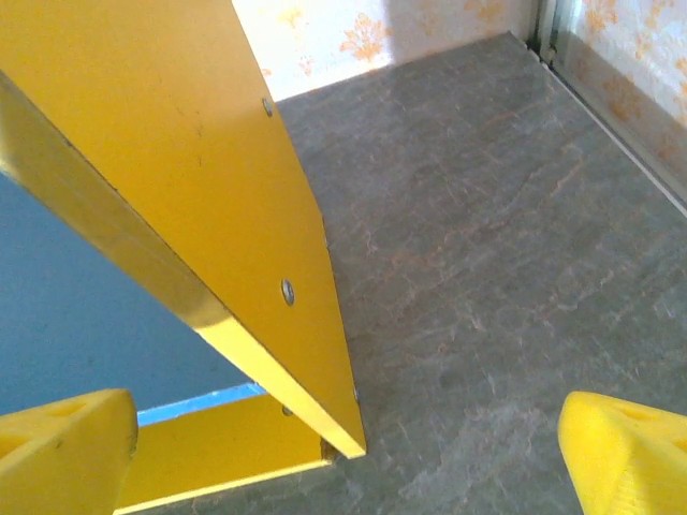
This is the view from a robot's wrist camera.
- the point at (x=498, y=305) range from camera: 28.9 cm
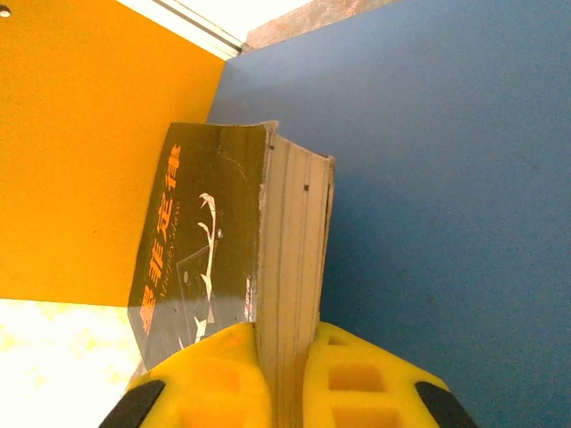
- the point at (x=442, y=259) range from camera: 9.8 cm
